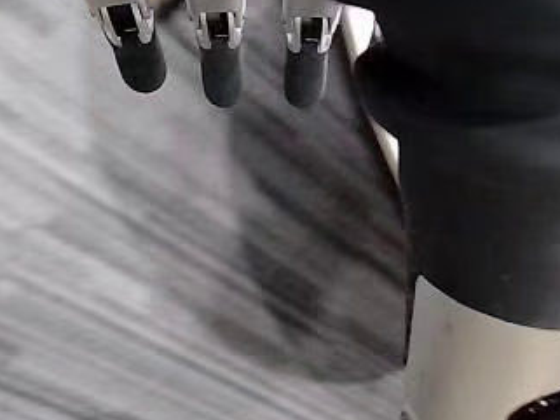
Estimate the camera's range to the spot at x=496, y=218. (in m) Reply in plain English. The spot at x=496, y=218 appears at a camera distance of 0.073 m.
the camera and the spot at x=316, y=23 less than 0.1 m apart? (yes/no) No
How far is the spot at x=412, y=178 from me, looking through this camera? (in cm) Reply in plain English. Relative to the camera, the spot at x=412, y=178 sits at a depth of 8.1 cm.
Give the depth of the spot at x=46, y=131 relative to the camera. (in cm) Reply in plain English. The spot at x=46, y=131 has a depth from the camera of 58.4 cm.
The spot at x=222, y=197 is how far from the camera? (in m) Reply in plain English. The camera is separated from the spot at x=222, y=197 by 0.675 m.
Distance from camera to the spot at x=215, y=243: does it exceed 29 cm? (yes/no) Yes
